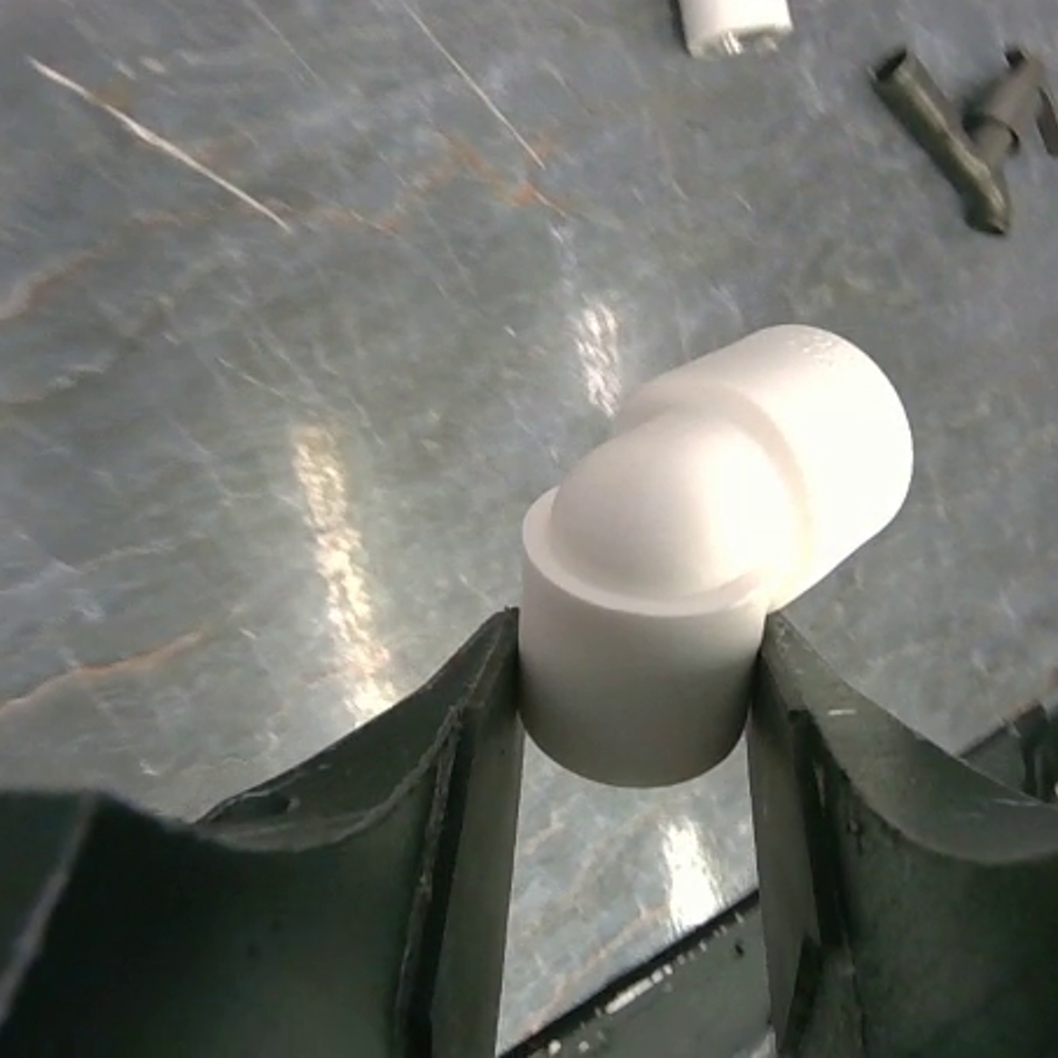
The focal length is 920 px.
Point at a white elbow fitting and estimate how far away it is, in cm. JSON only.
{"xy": [746, 472], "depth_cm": 11.4}
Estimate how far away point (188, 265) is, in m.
0.244
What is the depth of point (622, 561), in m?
0.108
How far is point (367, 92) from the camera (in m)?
0.269
